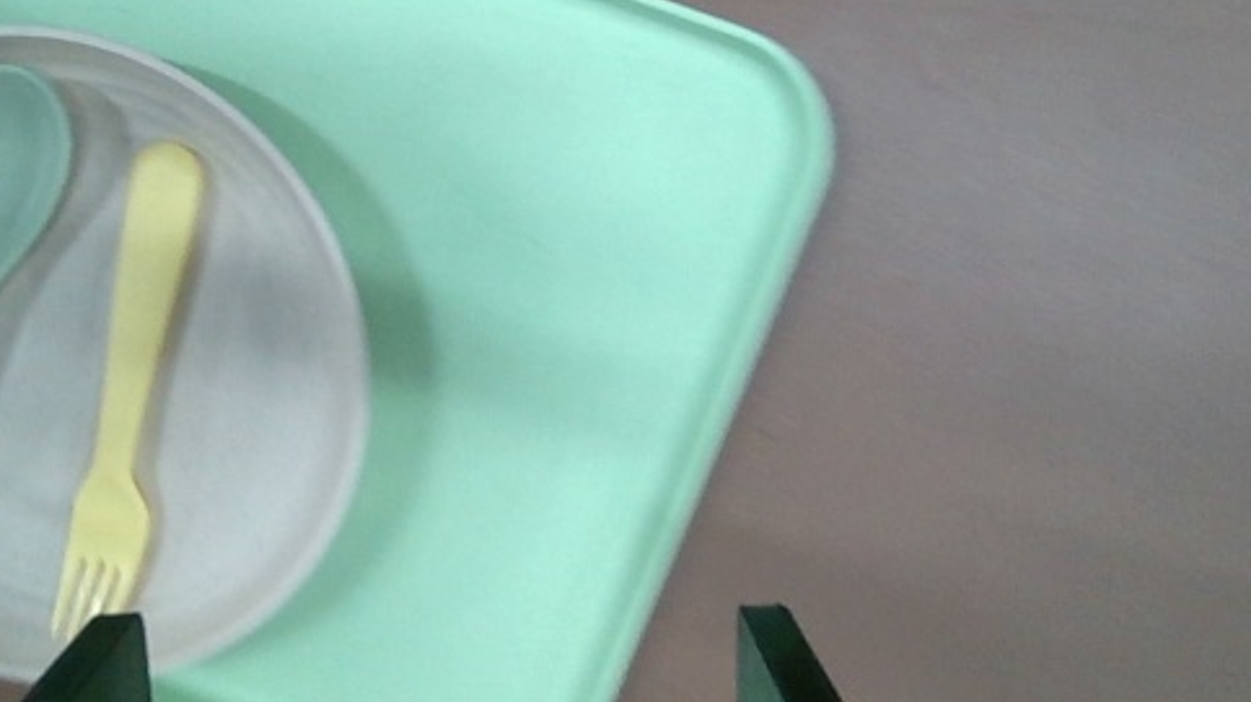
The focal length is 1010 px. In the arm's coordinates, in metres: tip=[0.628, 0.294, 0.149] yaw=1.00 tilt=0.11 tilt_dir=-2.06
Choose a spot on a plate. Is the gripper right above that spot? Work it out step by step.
Plate: at (260, 397)
Going straight down, the gripper lands at: (524, 401)
Offset right in the picture ~ -0.082 m
Offset up in the picture ~ 0.001 m
Picture right, in the arm's axes = (cos(yaw), sin(yaw)) = (cos(1.00), sin(1.00)) = (0.540, 0.841)
Picture up, in the arm's axes = (-sin(yaw), cos(yaw)) = (-0.841, 0.540)
Move = offset right * picture right + offset up * picture up = -0.082 * (0.540, 0.841) + 0.001 * (-0.841, 0.540) = (-0.045, -0.068) m
Target = tip + move = (0.628, 0.294) + (-0.045, -0.068) = (0.583, 0.226) m
Length of the move = sqrt((-0.045)**2 + (-0.068)**2) = 0.082 m
Lined up (within 0.02 m)? 0.082 >= 0.02, so no
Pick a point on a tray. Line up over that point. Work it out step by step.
Tray: at (565, 169)
Going straight down, the gripper lands at: (524, 401)
Offset right in the picture ~ 0.013 m
Offset up in the picture ~ 0.070 m
Picture right, in the arm's axes = (cos(yaw), sin(yaw)) = (cos(1.00), sin(1.00)) = (0.540, 0.841)
Picture up, in the arm's axes = (-sin(yaw), cos(yaw)) = (-0.841, 0.540)
Move = offset right * picture right + offset up * picture up = 0.013 * (0.540, 0.841) + 0.070 * (-0.841, 0.540) = (-0.052, 0.049) m
Target = tip + move = (0.628, 0.294) + (-0.052, 0.049) = (0.576, 0.343) m
Length of the move = sqrt((-0.052)**2 + 0.049**2) = 0.071 m
Already lined up (within 0.02 m)? 0.071 >= 0.02, so no
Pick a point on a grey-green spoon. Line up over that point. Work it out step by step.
Grey-green spoon: at (14, 138)
Going straight down, the gripper lands at: (524, 401)
Offset right in the picture ~ -0.153 m
Offset up in the picture ~ 0.083 m
Picture right, in the arm's axes = (cos(yaw), sin(yaw)) = (cos(1.00), sin(1.00)) = (0.540, 0.841)
Picture up, in the arm's axes = (-sin(yaw), cos(yaw)) = (-0.841, 0.540)
Move = offset right * picture right + offset up * picture up = -0.153 * (0.540, 0.841) + 0.083 * (-0.841, 0.540) = (-0.152, -0.084) m
Target = tip + move = (0.628, 0.294) + (-0.152, -0.084) = (0.476, 0.210) m
Length of the move = sqrt((-0.152)**2 + (-0.084)**2) = 0.174 m
Already lined up (within 0.02 m)? 0.174 >= 0.02, so no
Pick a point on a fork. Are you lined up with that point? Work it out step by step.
Fork: at (110, 527)
Going straight down, the gripper lands at: (524, 401)
Offset right in the picture ~ -0.133 m
Offset up in the picture ~ -0.041 m
Picture right, in the arm's axes = (cos(yaw), sin(yaw)) = (cos(1.00), sin(1.00)) = (0.540, 0.841)
Picture up, in the arm's axes = (-sin(yaw), cos(yaw)) = (-0.841, 0.540)
Move = offset right * picture right + offset up * picture up = -0.133 * (0.540, 0.841) + (-0.041) * (-0.841, 0.540) = (-0.037, -0.134) m
Target = tip + move = (0.628, 0.294) + (-0.037, -0.134) = (0.591, 0.160) m
Length of the move = sqrt((-0.037)**2 + (-0.134)**2) = 0.139 m
Lined up (within 0.02 m)? 0.139 >= 0.02, so no
